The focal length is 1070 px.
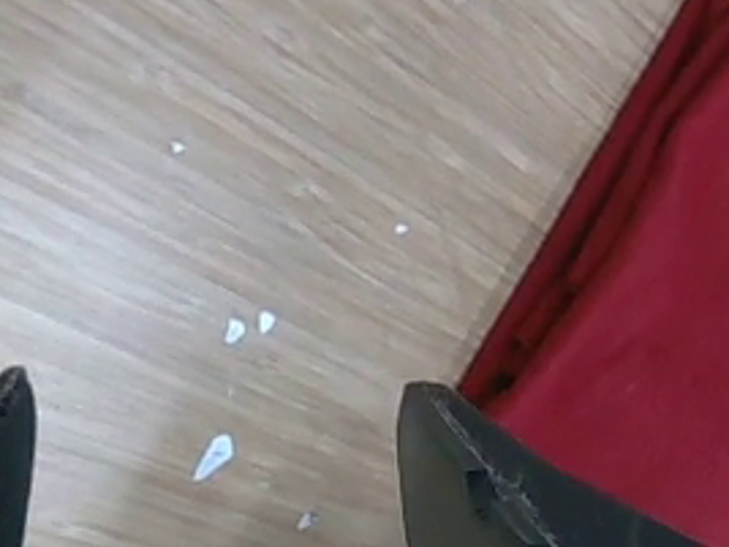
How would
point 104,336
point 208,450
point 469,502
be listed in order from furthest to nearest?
point 208,450 > point 104,336 > point 469,502

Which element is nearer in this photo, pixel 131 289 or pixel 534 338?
pixel 131 289

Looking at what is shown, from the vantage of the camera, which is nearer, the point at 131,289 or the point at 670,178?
the point at 131,289

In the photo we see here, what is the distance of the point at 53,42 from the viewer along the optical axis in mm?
255

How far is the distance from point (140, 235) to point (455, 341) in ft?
0.403

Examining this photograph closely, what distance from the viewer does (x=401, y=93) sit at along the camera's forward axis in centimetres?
31.7

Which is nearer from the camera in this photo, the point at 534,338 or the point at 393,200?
the point at 393,200

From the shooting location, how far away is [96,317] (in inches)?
11.25

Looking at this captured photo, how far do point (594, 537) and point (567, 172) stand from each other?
282mm

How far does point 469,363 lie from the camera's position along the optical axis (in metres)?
0.369

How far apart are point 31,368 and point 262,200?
0.260 feet

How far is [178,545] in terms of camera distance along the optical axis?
32.8 centimetres

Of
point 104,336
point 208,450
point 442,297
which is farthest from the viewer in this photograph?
point 442,297

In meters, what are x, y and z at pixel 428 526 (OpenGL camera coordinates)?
(0.007, -0.031, -0.131)

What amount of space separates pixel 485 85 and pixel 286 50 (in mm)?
71

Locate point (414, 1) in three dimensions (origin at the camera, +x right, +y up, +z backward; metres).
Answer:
(0.014, 0.078, -0.309)

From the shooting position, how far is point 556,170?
361 mm

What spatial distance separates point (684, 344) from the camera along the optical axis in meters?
0.393

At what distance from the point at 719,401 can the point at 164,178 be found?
9.37 inches

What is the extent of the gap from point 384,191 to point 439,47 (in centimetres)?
4.5

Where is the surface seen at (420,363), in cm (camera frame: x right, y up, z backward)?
(1.8, -3.0, -35.6)

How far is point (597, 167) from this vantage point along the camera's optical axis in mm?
365

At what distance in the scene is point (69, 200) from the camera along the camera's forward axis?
27.0 cm
